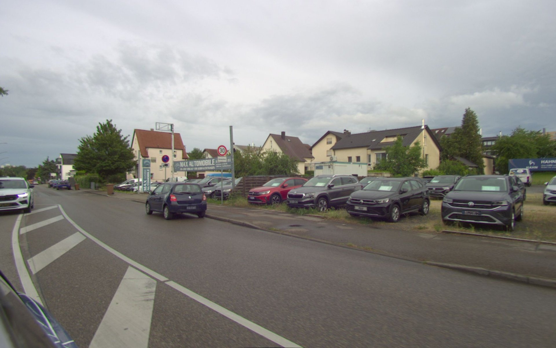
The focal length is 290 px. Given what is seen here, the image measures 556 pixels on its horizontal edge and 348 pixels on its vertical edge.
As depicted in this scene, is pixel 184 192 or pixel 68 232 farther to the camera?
pixel 184 192

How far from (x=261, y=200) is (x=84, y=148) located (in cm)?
3456

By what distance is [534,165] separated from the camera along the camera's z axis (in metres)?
36.3

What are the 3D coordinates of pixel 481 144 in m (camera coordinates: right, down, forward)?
(37.11, -4.94, 51.71)

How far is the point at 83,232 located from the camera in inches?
324

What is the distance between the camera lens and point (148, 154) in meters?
53.1

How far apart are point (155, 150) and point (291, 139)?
1021 inches

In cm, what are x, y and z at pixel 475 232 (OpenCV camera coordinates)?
(525, 150, 753)

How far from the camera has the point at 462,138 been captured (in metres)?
51.7

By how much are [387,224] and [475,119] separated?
179 feet

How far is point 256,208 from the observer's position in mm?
14306

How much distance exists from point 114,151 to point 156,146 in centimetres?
1867

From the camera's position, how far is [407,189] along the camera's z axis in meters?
10.2

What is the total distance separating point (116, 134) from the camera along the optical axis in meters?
39.5

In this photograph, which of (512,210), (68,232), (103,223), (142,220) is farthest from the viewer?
(142,220)

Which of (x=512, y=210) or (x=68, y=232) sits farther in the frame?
(x=68, y=232)

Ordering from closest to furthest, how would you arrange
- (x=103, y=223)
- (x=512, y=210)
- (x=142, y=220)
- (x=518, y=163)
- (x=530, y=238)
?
(x=530, y=238), (x=512, y=210), (x=103, y=223), (x=142, y=220), (x=518, y=163)

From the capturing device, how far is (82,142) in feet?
126

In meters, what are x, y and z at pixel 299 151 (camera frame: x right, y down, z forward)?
(4.95, -4.04, 55.65)

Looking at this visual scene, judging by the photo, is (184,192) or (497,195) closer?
(497,195)

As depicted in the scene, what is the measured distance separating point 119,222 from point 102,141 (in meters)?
32.1

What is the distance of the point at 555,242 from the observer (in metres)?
6.37

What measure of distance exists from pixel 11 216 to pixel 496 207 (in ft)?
57.6
